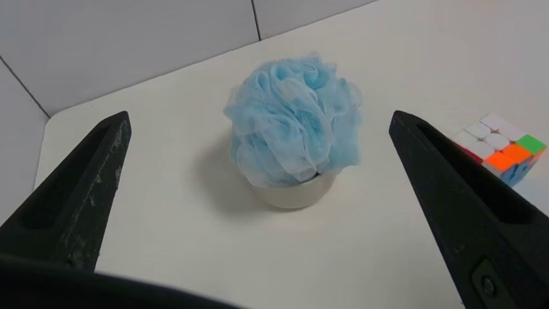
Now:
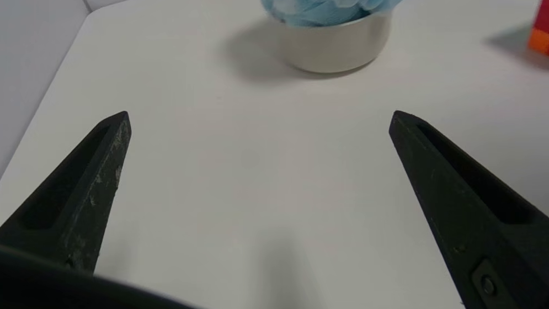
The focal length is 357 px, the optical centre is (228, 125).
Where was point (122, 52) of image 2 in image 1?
hidden
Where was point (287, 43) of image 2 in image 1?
[255, 189]
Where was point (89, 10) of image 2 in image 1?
[46, 116]
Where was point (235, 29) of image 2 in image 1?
[200, 147]
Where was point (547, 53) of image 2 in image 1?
hidden
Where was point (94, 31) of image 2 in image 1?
[58, 145]
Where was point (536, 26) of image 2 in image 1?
hidden
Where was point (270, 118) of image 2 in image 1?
[249, 259]
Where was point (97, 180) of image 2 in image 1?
on the gripper
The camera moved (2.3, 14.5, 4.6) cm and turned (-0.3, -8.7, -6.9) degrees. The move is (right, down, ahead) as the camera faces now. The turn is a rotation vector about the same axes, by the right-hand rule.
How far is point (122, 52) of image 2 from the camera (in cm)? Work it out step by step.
Match in image 1: hidden, so can't triangulate
Depth: about 46.7 cm
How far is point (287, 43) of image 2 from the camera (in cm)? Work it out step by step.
Match in image 1: (255, 189)
Lens distortion: small
Corrected for the turn = (255, 189) rotated by (0.3, 8.7, 6.9) degrees = (302, 195)
Parallax in y = 195 - 43 = 152 px
Pixels from centre = 195 - 125 = 70 px
Depth = (focal length * move down - pixels from centre * move ahead) / parallax = (357 * 14.5 - 70 * 4.6) / 152 = (5176.5 - 322) / 152 = 4854.5 / 152 = 31.9 cm
